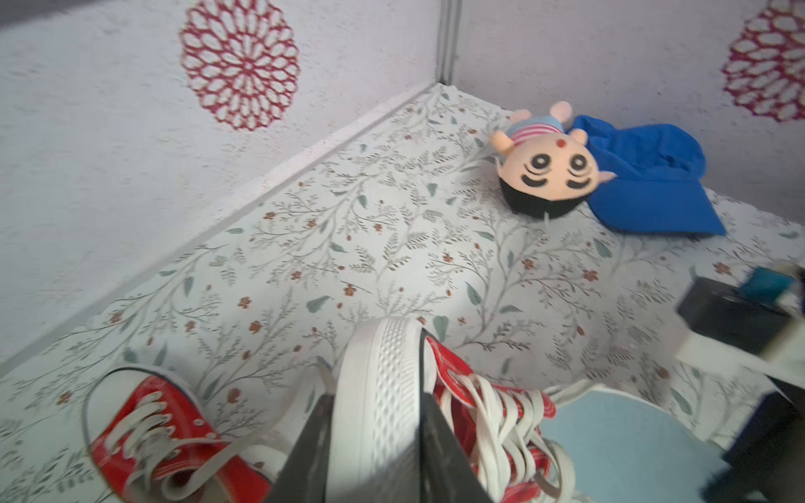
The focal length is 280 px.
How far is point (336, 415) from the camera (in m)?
0.076
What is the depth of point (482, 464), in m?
0.086
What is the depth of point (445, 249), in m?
0.397
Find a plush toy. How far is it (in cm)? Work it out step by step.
Position in the image: (549, 173)
Edge pixels: (501, 188), (585, 133)
Size in the image = √((585 − 501)² + (188 − 133)²) = 100 px
Physical size ≈ 14.2 cm
Distance from the camera = focal length × physical size / size in the image = 280 × 14.2 / 100 = 39.8 cm
